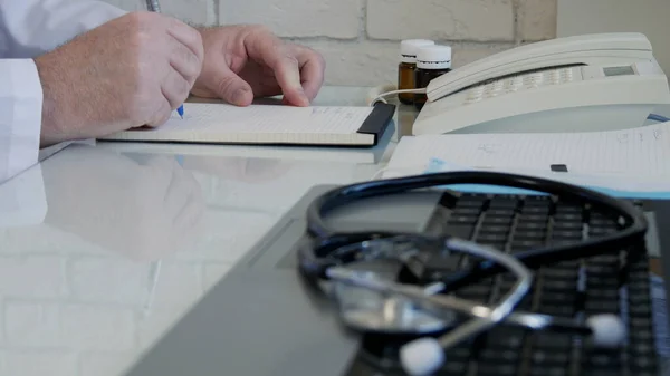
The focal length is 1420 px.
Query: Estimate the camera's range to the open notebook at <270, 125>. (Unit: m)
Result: It's 1.252 m away.
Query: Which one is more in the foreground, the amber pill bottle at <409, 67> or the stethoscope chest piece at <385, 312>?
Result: It's the stethoscope chest piece.
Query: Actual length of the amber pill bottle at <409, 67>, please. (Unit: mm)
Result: Estimated 64 mm.
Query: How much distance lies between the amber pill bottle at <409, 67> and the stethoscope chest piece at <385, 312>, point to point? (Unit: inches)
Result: That's roughly 28.1 in.
